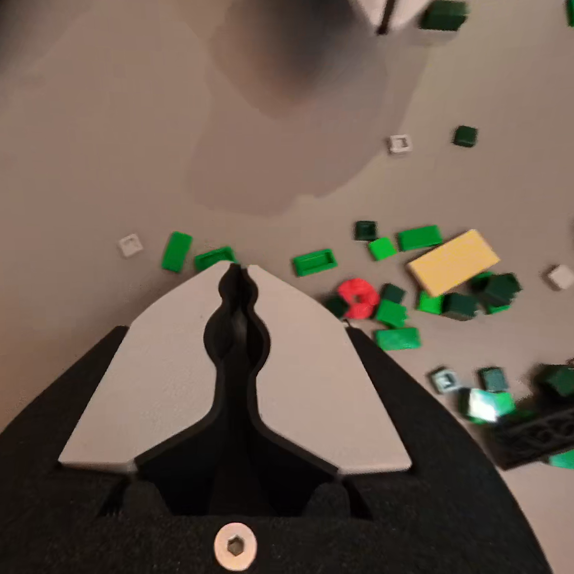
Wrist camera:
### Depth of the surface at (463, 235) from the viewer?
Around 15.8 cm

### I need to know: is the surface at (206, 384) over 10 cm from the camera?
No

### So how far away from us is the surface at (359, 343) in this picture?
Around 9.3 cm

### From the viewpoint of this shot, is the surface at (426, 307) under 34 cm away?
Yes

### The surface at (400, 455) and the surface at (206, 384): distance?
Around 4.0 cm

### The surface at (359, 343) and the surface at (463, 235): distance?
Around 9.0 cm

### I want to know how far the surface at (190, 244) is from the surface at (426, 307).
Around 9.7 cm

